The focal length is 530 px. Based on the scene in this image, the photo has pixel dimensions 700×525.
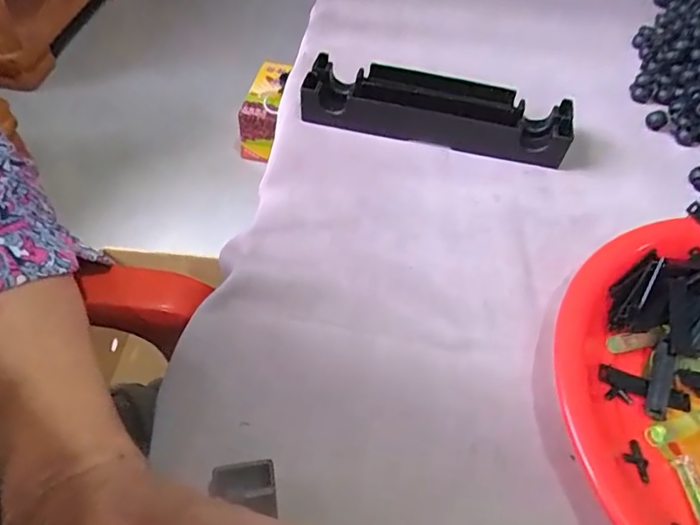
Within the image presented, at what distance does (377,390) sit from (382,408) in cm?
1.0

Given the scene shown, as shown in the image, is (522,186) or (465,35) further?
(465,35)

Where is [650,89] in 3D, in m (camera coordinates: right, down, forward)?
(0.261, -0.150, 0.459)

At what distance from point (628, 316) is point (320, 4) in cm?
43.5

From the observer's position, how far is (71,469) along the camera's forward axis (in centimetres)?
21.3

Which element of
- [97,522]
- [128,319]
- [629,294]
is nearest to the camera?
[97,522]

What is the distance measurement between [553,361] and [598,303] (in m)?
0.044

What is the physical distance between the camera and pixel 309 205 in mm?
349

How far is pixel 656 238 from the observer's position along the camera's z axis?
32.4cm

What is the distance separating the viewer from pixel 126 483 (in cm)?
21.6

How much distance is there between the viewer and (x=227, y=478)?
0.700 feet

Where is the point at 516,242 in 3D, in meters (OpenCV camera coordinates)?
(0.108, -0.013, 0.345)

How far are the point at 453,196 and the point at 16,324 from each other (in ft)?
0.874

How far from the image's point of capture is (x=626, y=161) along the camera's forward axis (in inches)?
16.31

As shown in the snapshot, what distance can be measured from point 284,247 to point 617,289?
0.194 meters

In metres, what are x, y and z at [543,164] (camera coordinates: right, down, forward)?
(0.144, -0.073, 0.392)

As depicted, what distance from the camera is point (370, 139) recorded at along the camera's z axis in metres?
0.404

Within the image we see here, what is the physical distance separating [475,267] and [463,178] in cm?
8.8

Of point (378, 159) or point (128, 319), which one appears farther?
point (378, 159)

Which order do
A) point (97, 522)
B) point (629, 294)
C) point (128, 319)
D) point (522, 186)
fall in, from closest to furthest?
point (97, 522) → point (629, 294) → point (128, 319) → point (522, 186)

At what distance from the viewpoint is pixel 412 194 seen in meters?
0.365

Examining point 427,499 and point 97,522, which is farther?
point 427,499

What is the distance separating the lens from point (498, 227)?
1.144ft
